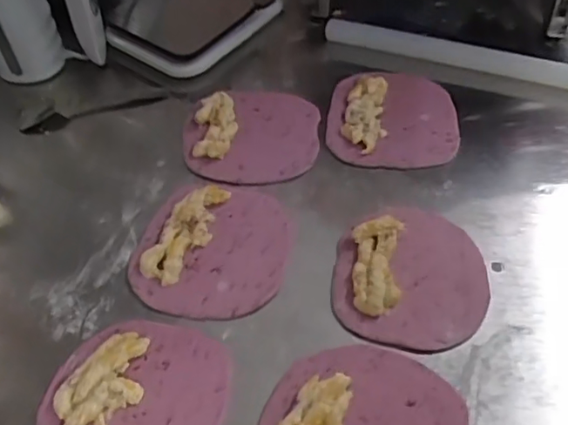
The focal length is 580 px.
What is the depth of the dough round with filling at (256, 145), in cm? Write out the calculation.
Opposite edges: (182, 138), (319, 139)
Actual size ≈ 14.3 cm
Apparent size = √((319 − 182)² + (139 − 138)²) = 137 px
Depth = focal length × actual size ÷ apparent size = 580 × 14.3 ÷ 137 = 60.5 cm
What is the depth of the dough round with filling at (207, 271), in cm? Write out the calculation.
Opposite edges: (133, 252), (289, 251)
Actual size ≈ 14.0 cm
Apparent size = √((289 − 133)² + (252 − 251)²) = 156 px
Depth = focal length × actual size ÷ apparent size = 580 × 14.0 ÷ 156 = 52.1 cm
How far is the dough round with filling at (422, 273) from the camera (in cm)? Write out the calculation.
Opposite edges: (331, 280), (488, 280)
Actual size ≈ 13.5 cm
Apparent size = 488 − 331 = 157 px
Depth = focal length × actual size ÷ apparent size = 580 × 13.5 ÷ 157 = 49.9 cm
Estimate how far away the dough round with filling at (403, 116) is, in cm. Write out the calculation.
Opposite edges: (326, 120), (458, 120)
Actual size ≈ 14.1 cm
Apparent size = 458 − 326 = 132 px
Depth = focal length × actual size ÷ apparent size = 580 × 14.1 ÷ 132 = 62.0 cm
